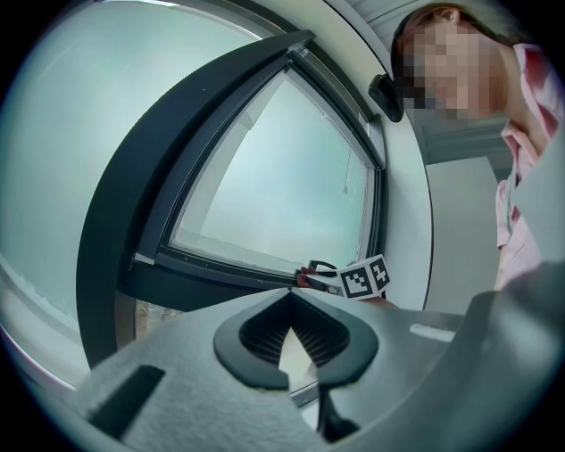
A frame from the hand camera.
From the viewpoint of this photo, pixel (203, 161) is 22.8 cm away.
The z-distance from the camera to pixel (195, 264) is 21.2 cm.
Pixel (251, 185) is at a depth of 34.2 cm.
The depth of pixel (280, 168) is 39.3 cm.
